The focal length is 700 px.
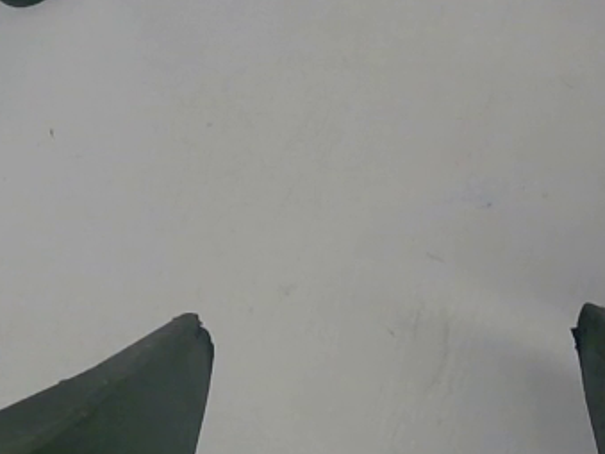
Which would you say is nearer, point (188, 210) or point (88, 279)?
point (188, 210)

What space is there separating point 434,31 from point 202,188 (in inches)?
6.42

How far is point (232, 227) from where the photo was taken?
1.337ft

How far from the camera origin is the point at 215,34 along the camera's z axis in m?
0.45

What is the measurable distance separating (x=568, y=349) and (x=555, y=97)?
12.2 cm

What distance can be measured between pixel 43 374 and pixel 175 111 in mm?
183

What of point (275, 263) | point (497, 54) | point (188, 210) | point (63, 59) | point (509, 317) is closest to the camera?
point (509, 317)

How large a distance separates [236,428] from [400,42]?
22.6 cm

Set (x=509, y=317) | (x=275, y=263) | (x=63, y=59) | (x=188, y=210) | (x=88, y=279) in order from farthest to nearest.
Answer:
(x=63, y=59), (x=88, y=279), (x=188, y=210), (x=275, y=263), (x=509, y=317)

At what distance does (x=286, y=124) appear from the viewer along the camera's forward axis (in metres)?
0.41

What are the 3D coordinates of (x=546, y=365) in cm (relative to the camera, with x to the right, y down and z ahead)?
(11.0, 6.2, 30.0)

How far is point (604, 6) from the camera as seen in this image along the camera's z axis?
326 mm

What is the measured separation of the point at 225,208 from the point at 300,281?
0.07 metres

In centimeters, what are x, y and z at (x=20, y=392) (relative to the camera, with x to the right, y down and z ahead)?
(-17.6, 10.4, 46.3)

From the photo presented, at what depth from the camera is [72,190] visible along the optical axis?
18.99 inches

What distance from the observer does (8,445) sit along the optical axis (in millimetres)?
86

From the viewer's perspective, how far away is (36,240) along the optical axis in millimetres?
489

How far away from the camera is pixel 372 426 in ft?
1.10

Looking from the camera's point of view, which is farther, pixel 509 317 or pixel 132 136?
pixel 132 136

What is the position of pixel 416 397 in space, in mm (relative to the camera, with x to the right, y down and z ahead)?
(55, 82, 328)

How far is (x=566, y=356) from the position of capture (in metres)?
0.30
